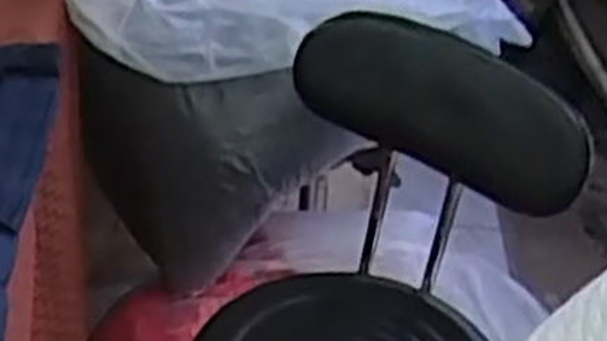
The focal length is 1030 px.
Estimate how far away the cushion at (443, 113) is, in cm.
107.6
